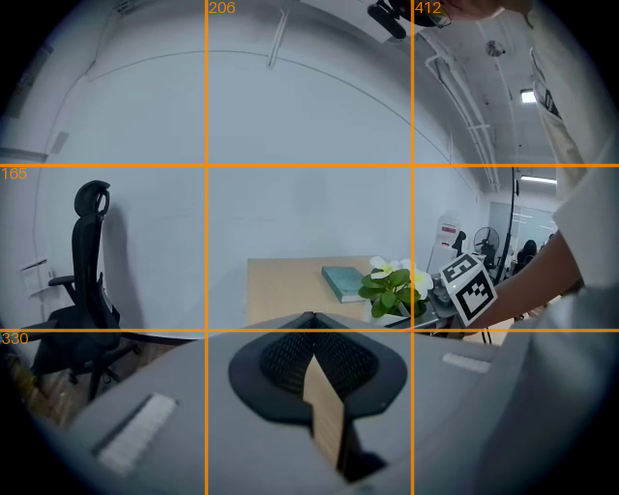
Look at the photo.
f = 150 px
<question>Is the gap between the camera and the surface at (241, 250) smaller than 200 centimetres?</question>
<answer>yes</answer>
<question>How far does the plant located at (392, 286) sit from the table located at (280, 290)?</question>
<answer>approximately 40.0 centimetres</answer>
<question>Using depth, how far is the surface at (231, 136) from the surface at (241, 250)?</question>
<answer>approximately 64.3 centimetres</answer>
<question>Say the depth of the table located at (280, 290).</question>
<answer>approximately 50.1 centimetres</answer>
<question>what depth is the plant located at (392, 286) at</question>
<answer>approximately 18.4 centimetres</answer>
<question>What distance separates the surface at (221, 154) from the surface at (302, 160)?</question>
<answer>approximately 45.4 centimetres</answer>
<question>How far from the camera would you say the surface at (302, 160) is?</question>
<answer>approximately 80.3 centimetres</answer>
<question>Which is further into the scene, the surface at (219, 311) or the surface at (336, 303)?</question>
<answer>the surface at (219, 311)</answer>
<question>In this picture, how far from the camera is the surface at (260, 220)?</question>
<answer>approximately 80.2 centimetres</answer>
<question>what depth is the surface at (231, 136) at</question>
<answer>approximately 62.3 centimetres</answer>
